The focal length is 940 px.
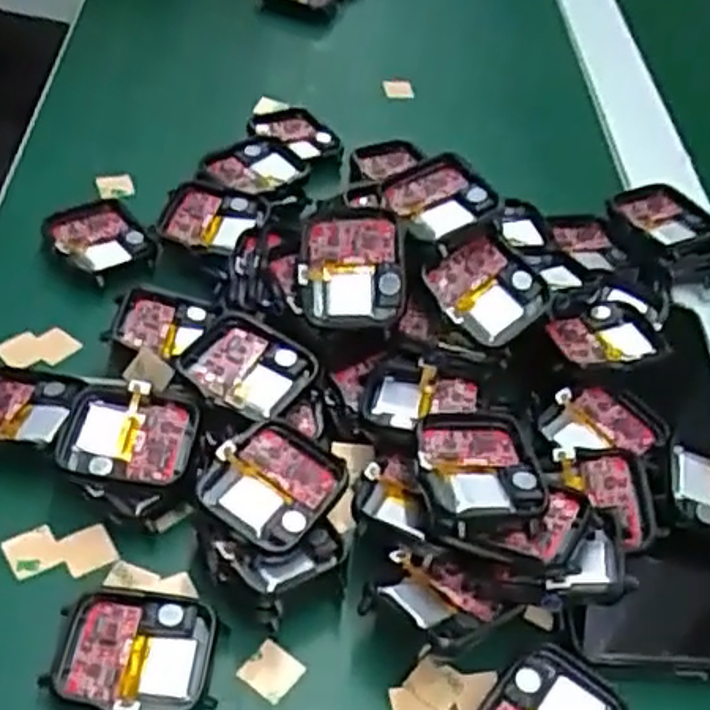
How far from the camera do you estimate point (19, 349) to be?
1.167ft

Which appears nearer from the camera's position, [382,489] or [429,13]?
[382,489]

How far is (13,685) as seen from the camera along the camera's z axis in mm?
265

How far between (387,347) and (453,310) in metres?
0.027

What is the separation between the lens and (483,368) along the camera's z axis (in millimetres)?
336

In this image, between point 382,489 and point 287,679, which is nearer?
point 287,679

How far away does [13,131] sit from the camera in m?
0.654

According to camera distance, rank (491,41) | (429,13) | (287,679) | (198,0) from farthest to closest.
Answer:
(491,41) > (429,13) > (198,0) > (287,679)

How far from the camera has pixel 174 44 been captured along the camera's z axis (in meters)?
0.662

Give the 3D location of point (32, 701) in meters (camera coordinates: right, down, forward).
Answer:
(-0.091, 0.097, 0.262)

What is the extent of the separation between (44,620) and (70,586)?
14 millimetres

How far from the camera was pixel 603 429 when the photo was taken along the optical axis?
0.335m

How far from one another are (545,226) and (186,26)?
34.0cm

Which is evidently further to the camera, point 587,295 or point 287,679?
point 587,295

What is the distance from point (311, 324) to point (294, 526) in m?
0.081

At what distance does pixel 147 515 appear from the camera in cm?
29.9

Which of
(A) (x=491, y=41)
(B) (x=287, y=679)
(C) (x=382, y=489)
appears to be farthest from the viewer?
(A) (x=491, y=41)

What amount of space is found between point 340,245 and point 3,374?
0.130 metres

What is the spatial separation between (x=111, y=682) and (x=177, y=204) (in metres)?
0.212

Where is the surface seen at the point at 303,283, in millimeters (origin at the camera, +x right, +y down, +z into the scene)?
(-18, -25, 332)

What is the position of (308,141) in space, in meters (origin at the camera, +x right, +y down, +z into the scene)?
(-0.023, -0.105, 0.461)

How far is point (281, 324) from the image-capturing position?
336 mm

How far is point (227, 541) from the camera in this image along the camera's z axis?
0.282m
